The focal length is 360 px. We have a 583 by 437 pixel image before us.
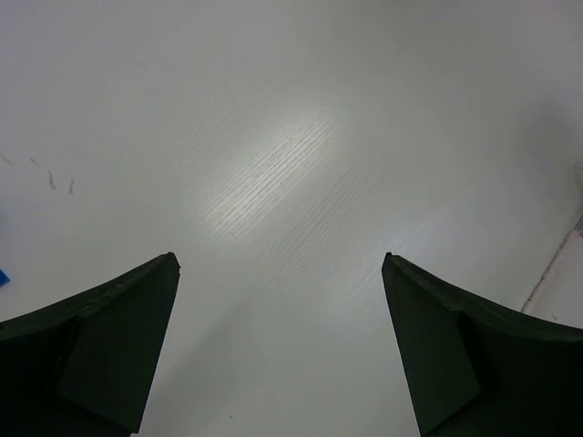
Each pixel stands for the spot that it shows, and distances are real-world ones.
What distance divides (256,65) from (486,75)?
317 millimetres

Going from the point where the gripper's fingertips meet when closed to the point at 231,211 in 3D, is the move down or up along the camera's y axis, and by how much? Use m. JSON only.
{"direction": "up", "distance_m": 0.026}

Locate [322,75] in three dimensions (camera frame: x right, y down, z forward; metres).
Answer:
(0.032, -0.165, 0.408)

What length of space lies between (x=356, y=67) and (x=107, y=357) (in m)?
0.41

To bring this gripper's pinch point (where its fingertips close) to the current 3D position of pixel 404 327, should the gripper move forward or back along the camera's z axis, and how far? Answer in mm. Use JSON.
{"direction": "back", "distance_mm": 25}

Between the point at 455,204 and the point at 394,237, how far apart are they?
9.6 centimetres

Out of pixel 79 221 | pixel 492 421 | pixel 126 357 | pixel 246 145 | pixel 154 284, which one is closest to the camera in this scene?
pixel 492 421

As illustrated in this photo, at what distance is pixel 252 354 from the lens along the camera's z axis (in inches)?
13.77

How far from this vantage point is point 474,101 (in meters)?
0.47

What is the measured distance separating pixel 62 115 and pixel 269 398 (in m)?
0.33

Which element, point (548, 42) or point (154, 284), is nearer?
point (154, 284)

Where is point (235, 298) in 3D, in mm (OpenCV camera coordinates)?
(-59, 78, 351)

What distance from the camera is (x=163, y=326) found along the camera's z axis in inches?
5.33

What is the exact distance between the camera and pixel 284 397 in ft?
1.16

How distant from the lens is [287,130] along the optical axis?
0.39m

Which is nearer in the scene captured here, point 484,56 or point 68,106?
point 68,106

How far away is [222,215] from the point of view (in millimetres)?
357

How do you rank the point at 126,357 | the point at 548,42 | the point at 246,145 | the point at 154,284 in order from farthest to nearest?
the point at 548,42 → the point at 246,145 → the point at 154,284 → the point at 126,357

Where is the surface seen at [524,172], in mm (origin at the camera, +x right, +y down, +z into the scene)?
(310, -63, 478)

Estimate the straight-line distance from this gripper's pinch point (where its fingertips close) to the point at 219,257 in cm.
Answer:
21.4

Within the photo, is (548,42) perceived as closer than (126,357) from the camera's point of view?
No

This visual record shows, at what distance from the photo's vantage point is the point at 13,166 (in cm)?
31.0

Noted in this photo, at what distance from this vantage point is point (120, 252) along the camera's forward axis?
32.7cm

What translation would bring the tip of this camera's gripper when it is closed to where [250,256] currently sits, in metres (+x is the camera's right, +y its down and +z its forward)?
(-0.039, 0.019, 0.211)

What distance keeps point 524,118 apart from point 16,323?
582mm

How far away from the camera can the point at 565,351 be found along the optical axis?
0.05 metres

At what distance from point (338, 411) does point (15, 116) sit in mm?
416
